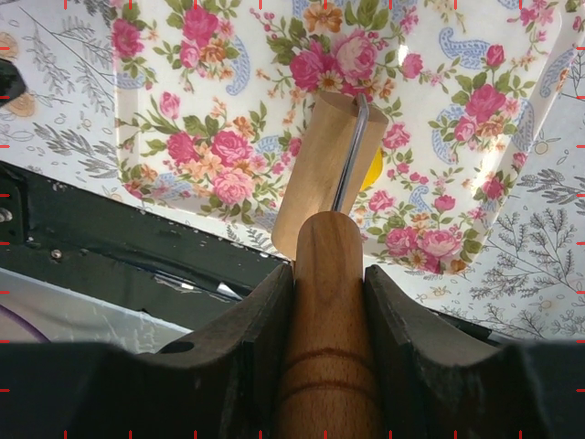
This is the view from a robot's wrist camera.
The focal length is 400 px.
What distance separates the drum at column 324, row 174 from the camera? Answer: 20.5 centimeters.
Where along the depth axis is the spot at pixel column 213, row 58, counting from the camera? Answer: 28.5 centimeters.
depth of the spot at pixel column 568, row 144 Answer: 26.6 centimeters.
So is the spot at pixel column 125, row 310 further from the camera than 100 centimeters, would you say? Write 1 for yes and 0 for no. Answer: 0
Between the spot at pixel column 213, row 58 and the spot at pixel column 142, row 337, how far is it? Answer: 30.2 centimeters.
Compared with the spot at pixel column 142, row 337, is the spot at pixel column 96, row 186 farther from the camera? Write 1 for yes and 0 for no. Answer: 0
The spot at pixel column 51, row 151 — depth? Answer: 35.3 centimeters.
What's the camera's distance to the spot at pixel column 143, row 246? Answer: 38.2 centimeters.
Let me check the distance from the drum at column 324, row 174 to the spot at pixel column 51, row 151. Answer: 26.6 centimeters.
